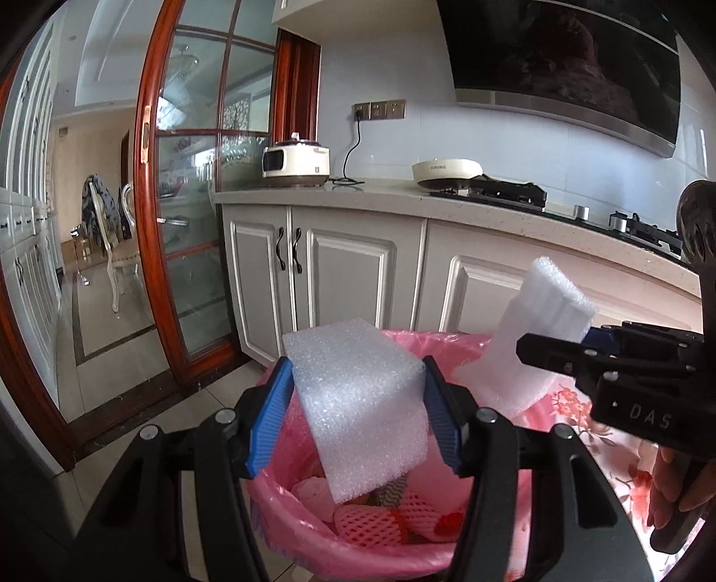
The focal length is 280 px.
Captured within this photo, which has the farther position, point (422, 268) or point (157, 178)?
point (157, 178)

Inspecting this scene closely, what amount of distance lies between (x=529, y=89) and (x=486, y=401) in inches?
39.34

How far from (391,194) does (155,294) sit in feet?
3.070

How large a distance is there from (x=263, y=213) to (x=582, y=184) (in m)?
1.121

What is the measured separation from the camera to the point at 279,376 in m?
0.105

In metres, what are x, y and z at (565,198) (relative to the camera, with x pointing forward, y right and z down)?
(0.758, 0.765, -0.353)

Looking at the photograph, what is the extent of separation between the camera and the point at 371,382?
107mm

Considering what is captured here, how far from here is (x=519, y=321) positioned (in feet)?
0.486

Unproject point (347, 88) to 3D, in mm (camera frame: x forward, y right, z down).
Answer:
(1063, -51, -993)

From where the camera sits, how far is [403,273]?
1.982 ft

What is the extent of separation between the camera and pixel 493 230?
0.461 meters

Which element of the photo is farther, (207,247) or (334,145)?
(334,145)

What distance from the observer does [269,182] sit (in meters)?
0.996

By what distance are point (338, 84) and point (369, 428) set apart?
57.64 inches

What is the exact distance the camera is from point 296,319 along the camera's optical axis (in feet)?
2.831

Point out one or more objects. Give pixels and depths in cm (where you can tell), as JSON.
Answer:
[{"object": "rice cooker", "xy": [296, 164], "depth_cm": 93.4}, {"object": "pink bag", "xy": [278, 506]}, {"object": "thick white foam block", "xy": [358, 403], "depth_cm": 10.3}, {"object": "wood-framed glass sliding door", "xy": [197, 224]}, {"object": "stove", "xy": [492, 190], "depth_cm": 61.4}, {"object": "narrower white foam strip", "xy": [515, 349], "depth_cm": 15.3}]

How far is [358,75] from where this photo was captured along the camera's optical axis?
3.299 ft

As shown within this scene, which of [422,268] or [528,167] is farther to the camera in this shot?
[528,167]
